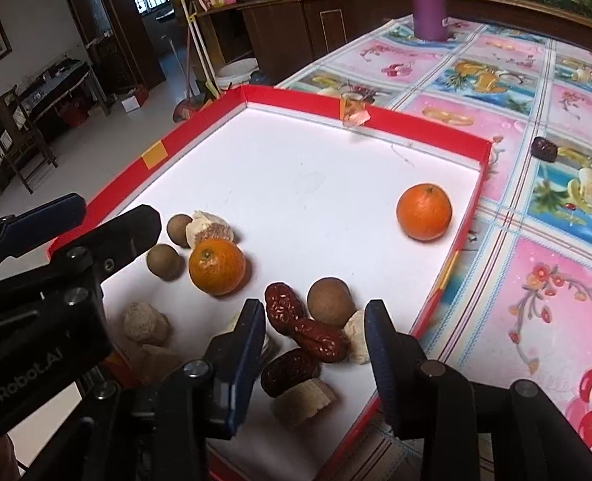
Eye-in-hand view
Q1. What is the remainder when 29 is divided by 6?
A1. The remainder is 5, because 6 times 4 is 24 and 29 minus 24 is 5.

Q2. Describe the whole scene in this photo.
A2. A black gripper reaches over a white tray with a coloured edge, which holds round orange fruits, wrinkled dark reddish fruits and various brown and pale pieces. The tray is by a table covered with a colourful patterned cloth. A room with a tiled floor and some furniture is visible in the background.

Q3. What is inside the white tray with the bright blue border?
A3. The tray's border is actually red, and it holds orange fruits, wrinkled reddish-brown fruits and other small brown and pale items.

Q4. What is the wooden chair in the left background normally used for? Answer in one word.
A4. Sitting

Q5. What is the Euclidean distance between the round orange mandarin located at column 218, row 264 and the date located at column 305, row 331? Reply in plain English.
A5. roughly 6.2 cm

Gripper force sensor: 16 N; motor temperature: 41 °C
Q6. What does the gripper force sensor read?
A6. 16 N

